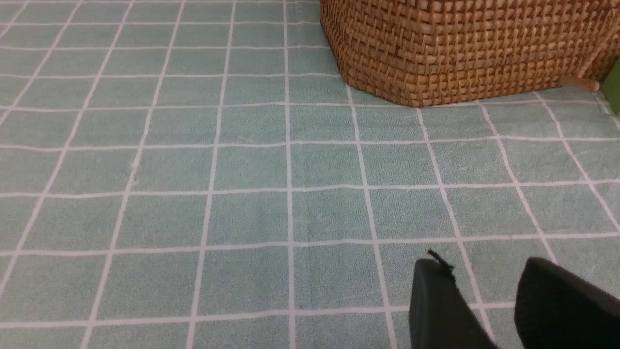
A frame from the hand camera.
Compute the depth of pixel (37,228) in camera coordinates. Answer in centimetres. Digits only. 24.6
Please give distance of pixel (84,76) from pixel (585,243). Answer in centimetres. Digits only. 36.7
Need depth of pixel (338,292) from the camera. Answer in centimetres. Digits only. 22.6
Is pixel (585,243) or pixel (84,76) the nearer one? pixel (585,243)
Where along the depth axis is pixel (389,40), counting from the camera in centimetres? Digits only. 30.2
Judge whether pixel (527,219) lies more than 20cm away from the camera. yes
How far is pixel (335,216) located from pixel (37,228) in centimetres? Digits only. 16.9
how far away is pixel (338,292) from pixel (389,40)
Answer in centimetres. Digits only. 17.7
